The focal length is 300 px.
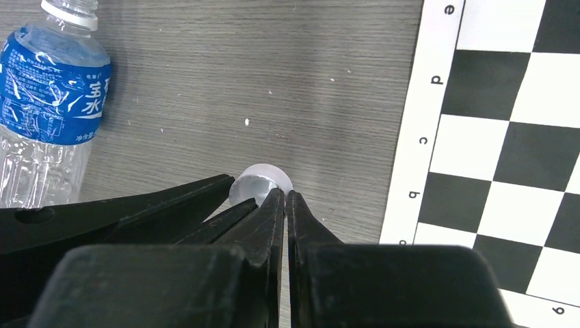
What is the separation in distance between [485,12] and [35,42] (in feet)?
0.936

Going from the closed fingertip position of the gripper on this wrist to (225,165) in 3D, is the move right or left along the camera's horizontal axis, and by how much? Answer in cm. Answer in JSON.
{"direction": "left", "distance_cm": 5.1}

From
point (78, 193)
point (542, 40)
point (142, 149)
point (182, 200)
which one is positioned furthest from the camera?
point (78, 193)

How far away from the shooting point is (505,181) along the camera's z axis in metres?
0.178

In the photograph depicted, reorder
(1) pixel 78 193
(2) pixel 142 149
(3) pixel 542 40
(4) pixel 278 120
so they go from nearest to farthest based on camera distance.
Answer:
1. (3) pixel 542 40
2. (4) pixel 278 120
3. (2) pixel 142 149
4. (1) pixel 78 193

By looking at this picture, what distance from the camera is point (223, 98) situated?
22.2cm

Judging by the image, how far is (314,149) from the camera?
0.694 ft

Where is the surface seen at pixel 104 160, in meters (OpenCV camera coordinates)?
(-0.179, -0.004, 0.281)

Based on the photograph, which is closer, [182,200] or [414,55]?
[182,200]

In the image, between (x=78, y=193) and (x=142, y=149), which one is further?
(x=78, y=193)

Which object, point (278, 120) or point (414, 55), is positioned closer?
point (414, 55)

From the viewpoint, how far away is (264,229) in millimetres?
93

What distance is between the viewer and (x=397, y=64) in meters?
0.180

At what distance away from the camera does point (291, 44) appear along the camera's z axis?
7.71 inches

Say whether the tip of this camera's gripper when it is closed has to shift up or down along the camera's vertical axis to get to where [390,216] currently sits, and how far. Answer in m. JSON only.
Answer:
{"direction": "down", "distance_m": 0.020}

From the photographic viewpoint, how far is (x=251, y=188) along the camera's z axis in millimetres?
147

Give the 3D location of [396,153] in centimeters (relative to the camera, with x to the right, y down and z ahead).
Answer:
(6.8, -0.8, 19.3)

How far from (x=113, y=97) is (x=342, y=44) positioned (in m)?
0.200

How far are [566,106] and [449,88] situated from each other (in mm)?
60

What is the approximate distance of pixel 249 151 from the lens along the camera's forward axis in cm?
22.9

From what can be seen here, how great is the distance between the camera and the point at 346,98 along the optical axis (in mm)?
195

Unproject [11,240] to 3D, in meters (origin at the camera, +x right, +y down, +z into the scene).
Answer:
(-0.078, 0.021, 0.082)

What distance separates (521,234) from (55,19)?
1.157ft

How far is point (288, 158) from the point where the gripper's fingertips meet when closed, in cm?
7.4

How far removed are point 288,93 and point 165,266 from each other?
0.184 metres

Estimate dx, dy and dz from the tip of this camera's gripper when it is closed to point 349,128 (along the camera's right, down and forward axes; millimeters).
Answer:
(42, -42, 50)

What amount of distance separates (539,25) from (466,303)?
0.610 ft
